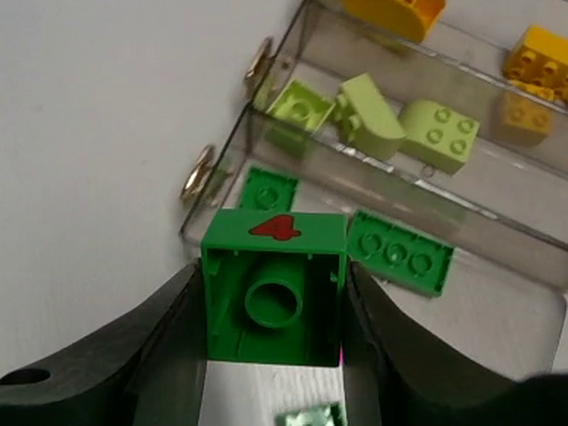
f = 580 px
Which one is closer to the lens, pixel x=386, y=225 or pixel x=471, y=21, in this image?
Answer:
pixel x=386, y=225
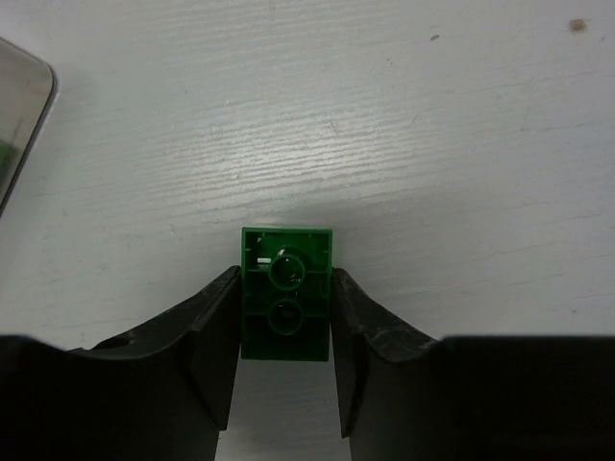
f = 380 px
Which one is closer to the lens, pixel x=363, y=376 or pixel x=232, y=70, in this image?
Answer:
pixel x=363, y=376
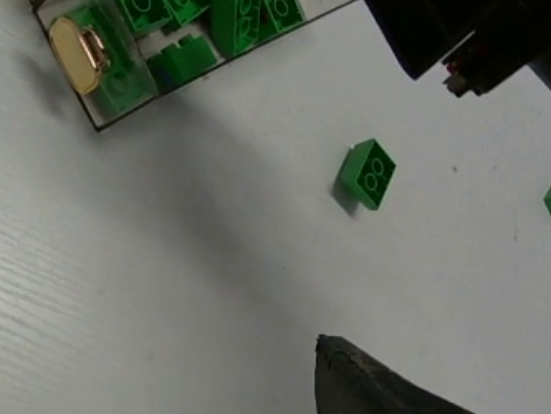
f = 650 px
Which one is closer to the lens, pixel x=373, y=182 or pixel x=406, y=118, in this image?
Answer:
pixel x=373, y=182
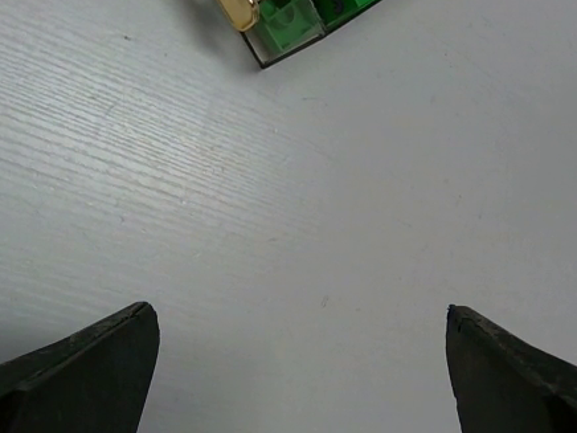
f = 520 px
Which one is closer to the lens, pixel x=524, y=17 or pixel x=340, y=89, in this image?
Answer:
pixel x=340, y=89
